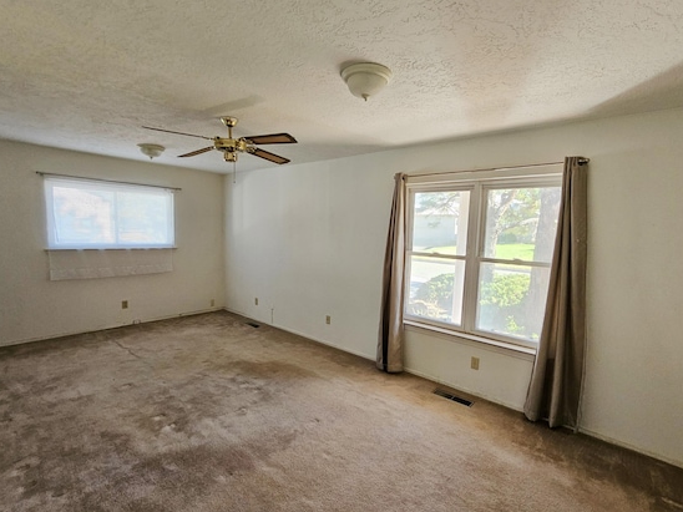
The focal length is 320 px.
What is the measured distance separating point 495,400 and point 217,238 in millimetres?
4946

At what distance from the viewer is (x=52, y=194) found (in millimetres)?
4161

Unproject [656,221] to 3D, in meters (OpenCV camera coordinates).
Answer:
(2.18, -0.24, 2.12)

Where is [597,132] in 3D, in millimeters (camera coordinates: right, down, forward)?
(1932, -927, 2325)

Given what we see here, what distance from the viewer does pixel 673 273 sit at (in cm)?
206

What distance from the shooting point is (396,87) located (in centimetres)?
198

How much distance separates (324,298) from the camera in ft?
14.0

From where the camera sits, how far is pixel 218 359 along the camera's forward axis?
3.69m

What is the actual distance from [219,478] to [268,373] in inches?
56.4

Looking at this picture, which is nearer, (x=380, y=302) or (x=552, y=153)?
(x=552, y=153)

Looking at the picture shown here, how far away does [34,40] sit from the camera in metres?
1.64

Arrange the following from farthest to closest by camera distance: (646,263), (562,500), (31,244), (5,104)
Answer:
(31,244) > (5,104) > (646,263) > (562,500)

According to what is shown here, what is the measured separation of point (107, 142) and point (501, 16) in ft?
13.3

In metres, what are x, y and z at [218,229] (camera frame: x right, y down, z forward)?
(-2.18, -0.46, 5.83)

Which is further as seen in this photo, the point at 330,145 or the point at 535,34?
the point at 330,145

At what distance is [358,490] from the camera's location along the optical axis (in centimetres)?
186

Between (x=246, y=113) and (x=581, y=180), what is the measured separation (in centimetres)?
263

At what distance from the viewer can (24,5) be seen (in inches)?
54.3

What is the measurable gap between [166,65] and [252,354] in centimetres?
302

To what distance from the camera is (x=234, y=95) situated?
2.21m

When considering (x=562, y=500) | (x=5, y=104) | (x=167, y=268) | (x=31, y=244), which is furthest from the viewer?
(x=167, y=268)

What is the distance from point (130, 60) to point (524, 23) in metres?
1.98

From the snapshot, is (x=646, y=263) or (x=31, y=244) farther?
(x=31, y=244)
